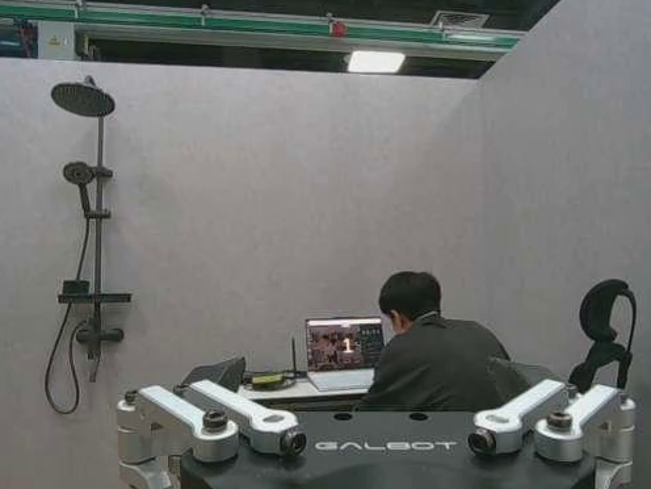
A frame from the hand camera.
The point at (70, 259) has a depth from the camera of 2.29 m.
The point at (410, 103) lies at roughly 2.56 m from the camera.
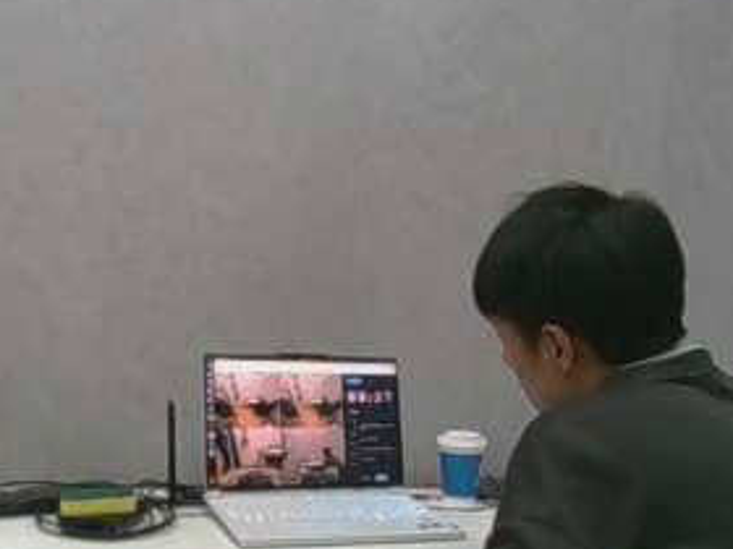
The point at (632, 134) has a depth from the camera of 2.10 m.
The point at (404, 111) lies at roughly 1.97 m from the camera.
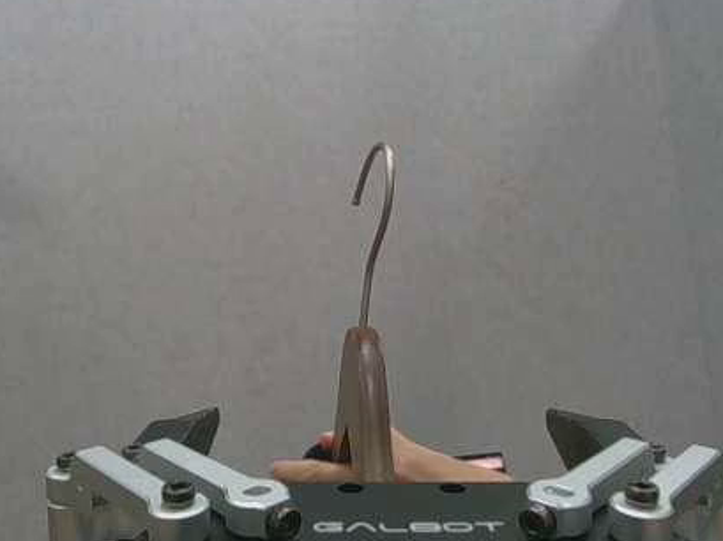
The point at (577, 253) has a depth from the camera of 1.65 m.
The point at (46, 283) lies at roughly 1.44 m from the camera.
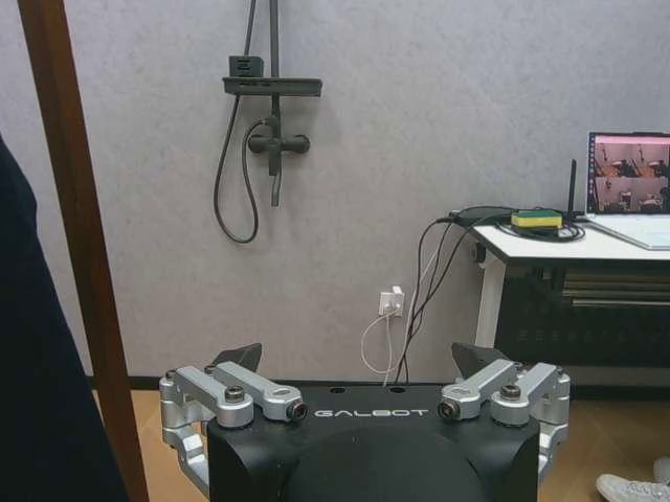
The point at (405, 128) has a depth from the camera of 1.31 m.
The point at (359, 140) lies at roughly 1.32 m from the camera.
